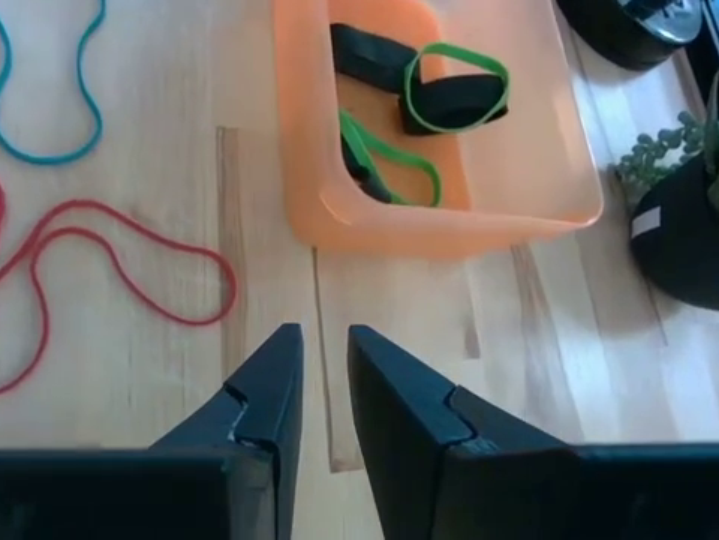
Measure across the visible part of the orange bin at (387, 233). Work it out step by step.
Physical size ≈ 13.7 cm
Edge pixels: (280, 129), (581, 129)
Size in the image = 581 - 280 = 301 px
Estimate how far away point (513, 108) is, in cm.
25.1
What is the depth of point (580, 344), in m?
0.27
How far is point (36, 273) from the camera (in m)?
0.18
